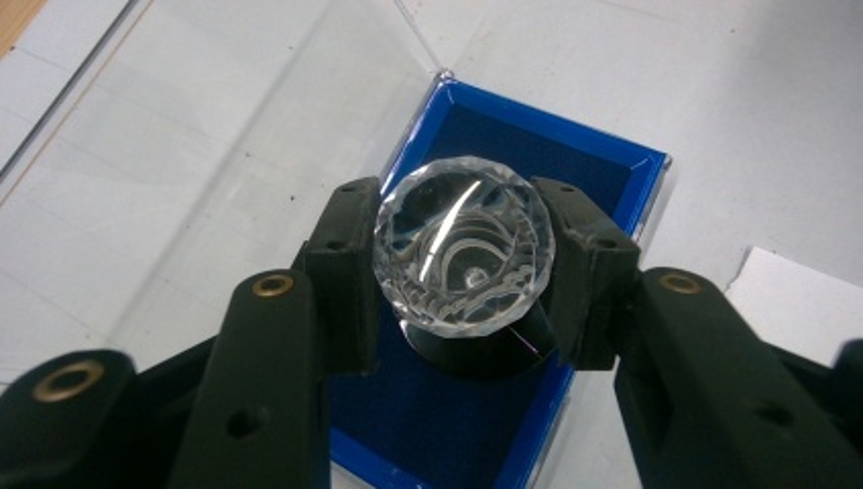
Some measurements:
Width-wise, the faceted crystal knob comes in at 35 mm.
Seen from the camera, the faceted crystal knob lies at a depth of 87 mm.
